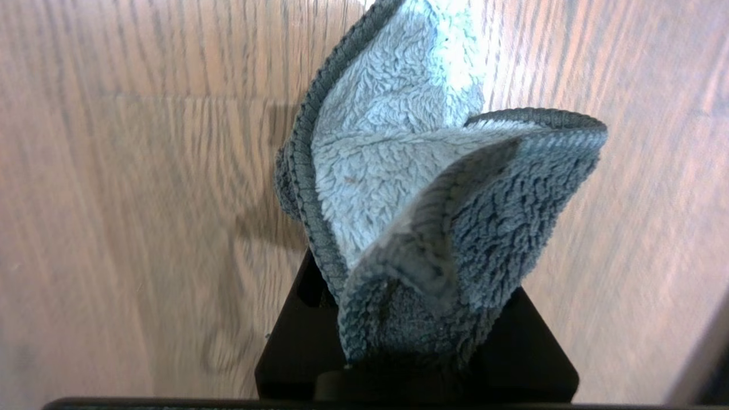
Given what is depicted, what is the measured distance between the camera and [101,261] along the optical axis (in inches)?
10.72

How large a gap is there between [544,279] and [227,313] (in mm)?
263

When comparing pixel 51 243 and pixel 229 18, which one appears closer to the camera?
pixel 229 18

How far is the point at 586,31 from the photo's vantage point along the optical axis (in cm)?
23.0

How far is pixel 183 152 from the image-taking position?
243mm

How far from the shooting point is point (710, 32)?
24.1cm

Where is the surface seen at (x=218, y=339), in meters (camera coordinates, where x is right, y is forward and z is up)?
(-0.122, 0.309, -0.112)

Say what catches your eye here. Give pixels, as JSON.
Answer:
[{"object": "grey-green fluffy cloth", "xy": [420, 187]}]

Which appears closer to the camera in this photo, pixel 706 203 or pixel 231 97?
pixel 231 97

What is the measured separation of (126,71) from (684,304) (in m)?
0.484

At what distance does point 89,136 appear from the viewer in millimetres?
235

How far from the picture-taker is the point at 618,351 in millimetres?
352

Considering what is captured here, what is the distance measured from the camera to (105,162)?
0.243 metres

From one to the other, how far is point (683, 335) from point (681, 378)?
45mm

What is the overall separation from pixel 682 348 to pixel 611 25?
324mm

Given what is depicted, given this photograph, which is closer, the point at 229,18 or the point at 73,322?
the point at 229,18

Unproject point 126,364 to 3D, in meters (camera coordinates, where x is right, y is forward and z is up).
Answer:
(-0.203, 0.314, -0.137)

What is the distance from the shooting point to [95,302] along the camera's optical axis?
0.940 ft
